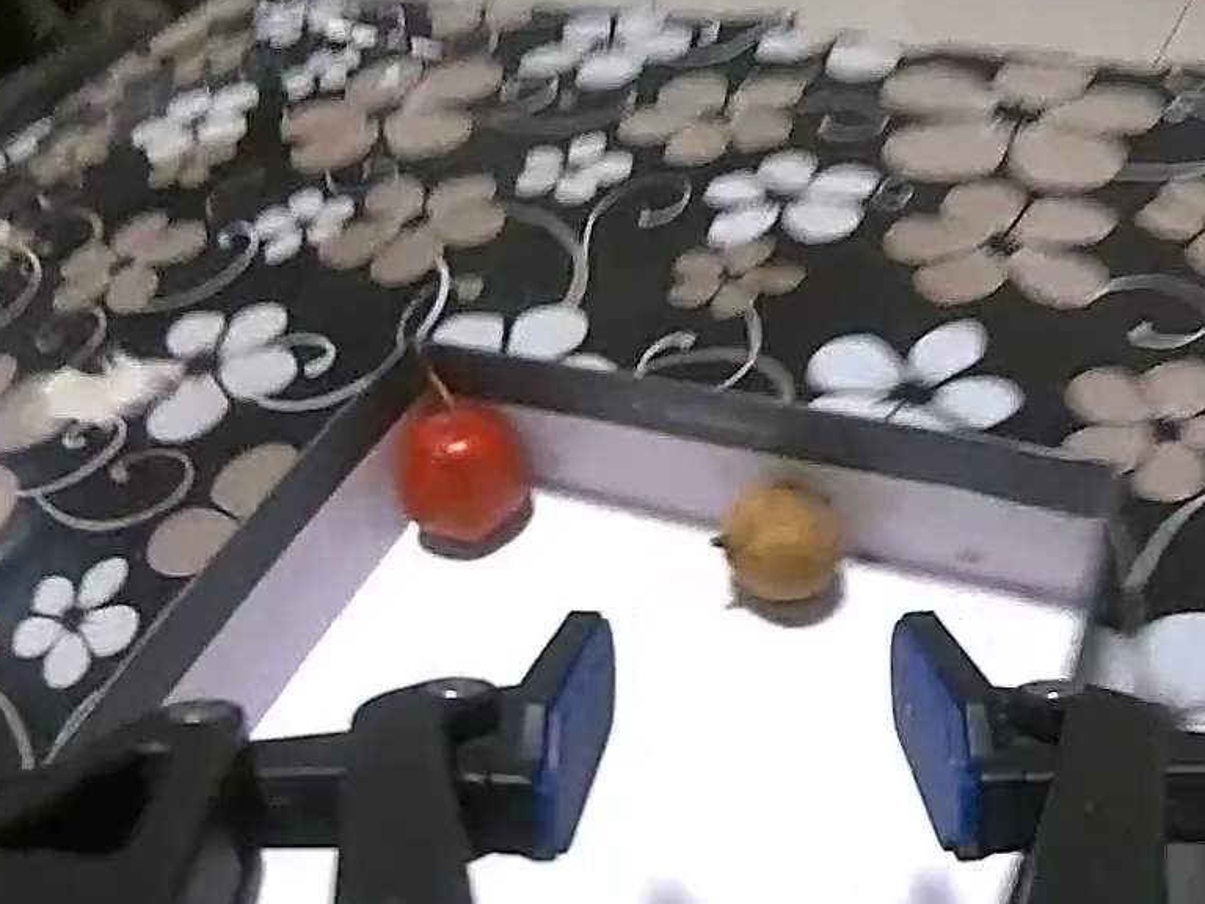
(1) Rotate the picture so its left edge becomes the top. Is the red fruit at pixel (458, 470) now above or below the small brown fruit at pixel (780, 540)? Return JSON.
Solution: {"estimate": "above"}
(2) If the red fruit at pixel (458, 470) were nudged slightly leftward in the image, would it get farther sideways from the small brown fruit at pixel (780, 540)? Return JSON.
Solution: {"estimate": "yes"}
